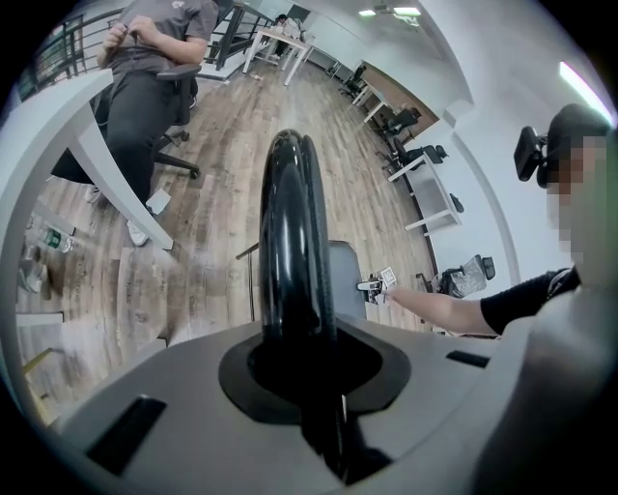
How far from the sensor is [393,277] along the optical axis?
585 mm

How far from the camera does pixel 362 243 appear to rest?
51.75 inches

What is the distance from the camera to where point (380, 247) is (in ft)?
4.774

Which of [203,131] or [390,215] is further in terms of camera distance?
[390,215]

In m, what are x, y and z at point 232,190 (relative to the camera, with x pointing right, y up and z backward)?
(-0.489, 0.331, -0.827)

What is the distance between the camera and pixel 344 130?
6.447ft

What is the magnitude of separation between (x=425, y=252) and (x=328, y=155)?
7.309 ft

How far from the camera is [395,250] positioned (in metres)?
1.596

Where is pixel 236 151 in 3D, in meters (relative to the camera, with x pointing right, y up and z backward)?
(-0.548, 0.686, -0.910)

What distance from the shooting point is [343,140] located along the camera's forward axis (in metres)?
1.798

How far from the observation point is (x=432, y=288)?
5.253 ft

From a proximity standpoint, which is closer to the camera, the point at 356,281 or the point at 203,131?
the point at 356,281

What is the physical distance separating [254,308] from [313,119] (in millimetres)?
2236

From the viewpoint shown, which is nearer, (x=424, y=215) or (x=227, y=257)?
(x=227, y=257)

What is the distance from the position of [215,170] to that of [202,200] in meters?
0.242

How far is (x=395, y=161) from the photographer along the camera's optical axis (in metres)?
2.186

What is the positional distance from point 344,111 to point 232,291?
359.2cm

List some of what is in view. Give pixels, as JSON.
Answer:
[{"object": "office chair", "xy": [180, 72]}]
